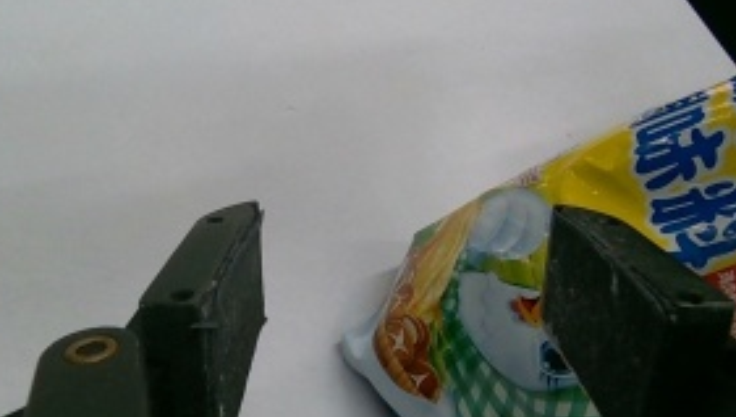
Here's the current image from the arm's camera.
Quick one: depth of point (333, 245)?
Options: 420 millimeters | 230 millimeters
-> 230 millimeters
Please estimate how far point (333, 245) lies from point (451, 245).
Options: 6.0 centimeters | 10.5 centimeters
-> 6.0 centimeters
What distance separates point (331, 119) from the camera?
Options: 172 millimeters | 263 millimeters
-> 263 millimeters
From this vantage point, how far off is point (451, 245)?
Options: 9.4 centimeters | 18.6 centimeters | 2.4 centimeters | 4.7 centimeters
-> 18.6 centimeters
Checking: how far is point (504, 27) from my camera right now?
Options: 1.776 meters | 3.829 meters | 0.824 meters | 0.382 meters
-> 0.382 meters
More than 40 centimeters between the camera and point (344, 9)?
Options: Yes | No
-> No
